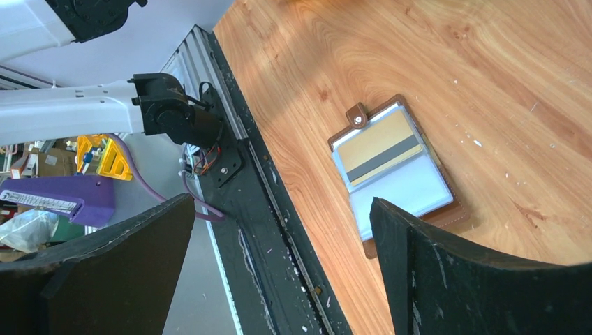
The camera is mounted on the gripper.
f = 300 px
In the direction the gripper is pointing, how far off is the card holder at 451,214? 0.054 metres
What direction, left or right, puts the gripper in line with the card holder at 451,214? right
